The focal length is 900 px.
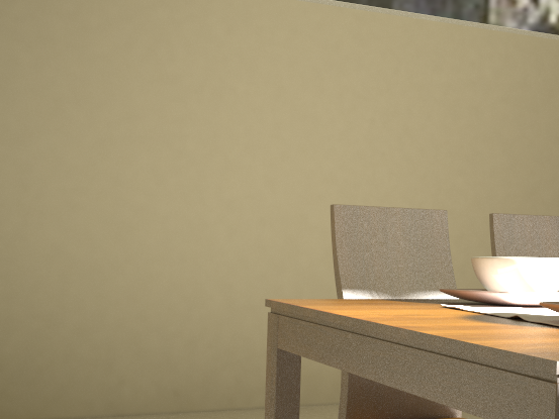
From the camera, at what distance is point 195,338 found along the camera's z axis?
15.3ft

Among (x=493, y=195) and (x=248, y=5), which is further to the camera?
(x=493, y=195)

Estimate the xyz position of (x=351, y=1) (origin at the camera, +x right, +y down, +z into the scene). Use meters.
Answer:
(0.41, -1.18, 5.14)

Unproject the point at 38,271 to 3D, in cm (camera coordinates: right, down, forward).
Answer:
(-115, 30, 437)

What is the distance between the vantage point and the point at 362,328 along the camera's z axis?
156 cm

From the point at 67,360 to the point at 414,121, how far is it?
2323 mm

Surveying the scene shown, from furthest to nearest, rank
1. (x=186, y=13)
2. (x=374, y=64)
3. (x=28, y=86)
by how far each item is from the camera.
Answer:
(x=374, y=64)
(x=186, y=13)
(x=28, y=86)

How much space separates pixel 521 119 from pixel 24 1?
2.91 metres

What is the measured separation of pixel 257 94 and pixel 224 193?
56cm

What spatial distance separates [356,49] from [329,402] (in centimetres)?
197

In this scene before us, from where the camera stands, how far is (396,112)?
5107 mm

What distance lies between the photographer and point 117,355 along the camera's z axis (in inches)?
177

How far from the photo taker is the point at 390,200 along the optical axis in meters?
5.09

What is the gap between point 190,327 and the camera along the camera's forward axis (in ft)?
15.2

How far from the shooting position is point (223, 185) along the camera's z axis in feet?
15.5

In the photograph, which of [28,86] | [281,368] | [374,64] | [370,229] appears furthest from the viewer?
[374,64]

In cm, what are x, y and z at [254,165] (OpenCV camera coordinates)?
(-13, -23, 479)

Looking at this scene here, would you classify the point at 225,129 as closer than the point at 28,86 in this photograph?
No

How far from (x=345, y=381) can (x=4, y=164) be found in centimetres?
266

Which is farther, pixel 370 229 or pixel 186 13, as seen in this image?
pixel 186 13

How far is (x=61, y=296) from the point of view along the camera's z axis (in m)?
4.41

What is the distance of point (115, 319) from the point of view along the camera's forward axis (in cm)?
450

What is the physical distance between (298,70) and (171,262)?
4.09 ft
